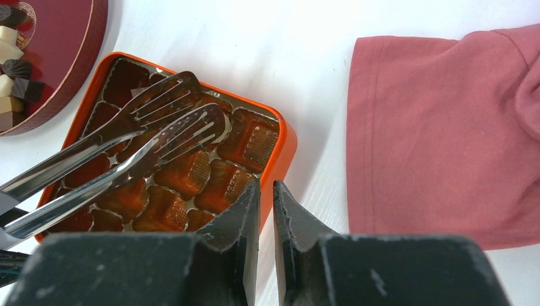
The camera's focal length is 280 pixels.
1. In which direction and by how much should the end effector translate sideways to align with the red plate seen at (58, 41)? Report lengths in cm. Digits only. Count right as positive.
-25.7
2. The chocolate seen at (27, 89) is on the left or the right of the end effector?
left
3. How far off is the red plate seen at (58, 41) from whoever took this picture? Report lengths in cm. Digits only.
33.6
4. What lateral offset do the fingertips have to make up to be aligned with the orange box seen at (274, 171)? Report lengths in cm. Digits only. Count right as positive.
0.6
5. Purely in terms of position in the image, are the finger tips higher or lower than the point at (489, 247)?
higher
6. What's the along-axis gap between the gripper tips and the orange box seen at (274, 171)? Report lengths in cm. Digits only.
4.0
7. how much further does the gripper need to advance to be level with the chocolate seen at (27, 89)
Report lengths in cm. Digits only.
17.7
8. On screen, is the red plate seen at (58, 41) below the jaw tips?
no
